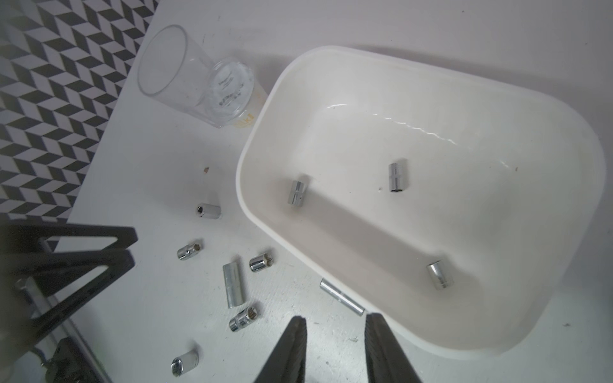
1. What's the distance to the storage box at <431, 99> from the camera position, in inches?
about 7 in
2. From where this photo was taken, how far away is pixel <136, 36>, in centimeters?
about 45 cm
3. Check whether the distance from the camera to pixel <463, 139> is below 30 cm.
yes
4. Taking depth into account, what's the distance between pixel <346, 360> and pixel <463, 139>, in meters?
about 0.21 m
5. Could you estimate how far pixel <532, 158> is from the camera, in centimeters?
about 16 cm
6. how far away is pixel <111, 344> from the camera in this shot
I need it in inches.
about 13 in
